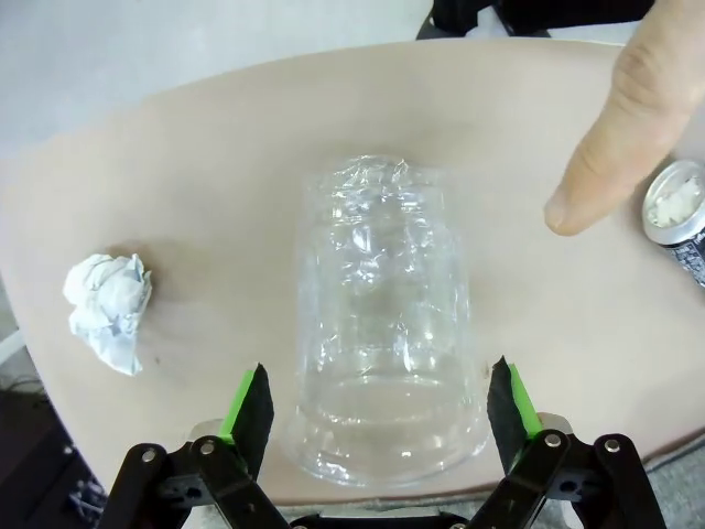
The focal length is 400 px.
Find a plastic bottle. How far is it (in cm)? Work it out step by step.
Position in the image: (386, 332)
Opposite edges: (299, 325), (469, 314)
Span in the image = sqrt((469 - 299)^2 + (325 - 314)^2) = 170 px
Actual span: about 8.7 cm
Distance = focal length * actual span / span in the image = 400 * 8.7 / 170 = 20.5 cm
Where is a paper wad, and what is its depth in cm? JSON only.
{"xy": [106, 310], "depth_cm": 16.2}
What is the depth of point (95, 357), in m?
0.220
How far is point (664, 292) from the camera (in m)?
0.188
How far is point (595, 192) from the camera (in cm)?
9.6
